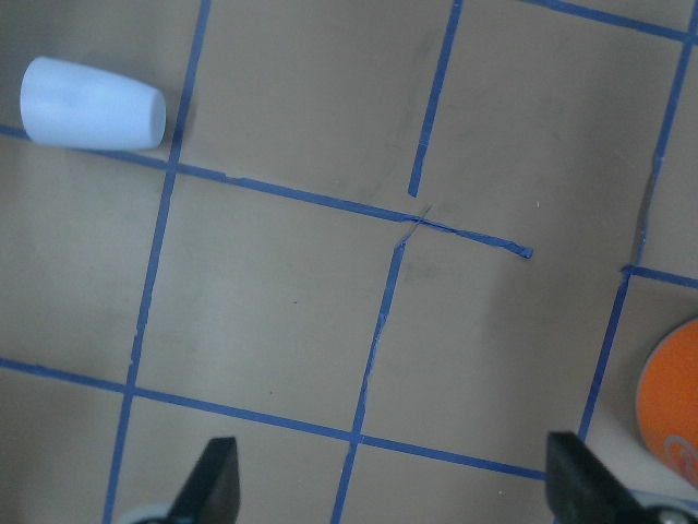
How far must the jaws travel forward to reach the level of the cup at [79, 106] in millimetres? -> 295
Sideways distance, fingertips to the cup at [79, 106] in millimetres? -> 252 to the left
End effector frame, image vertical: up or down toward the cup at [79, 106]? -> up
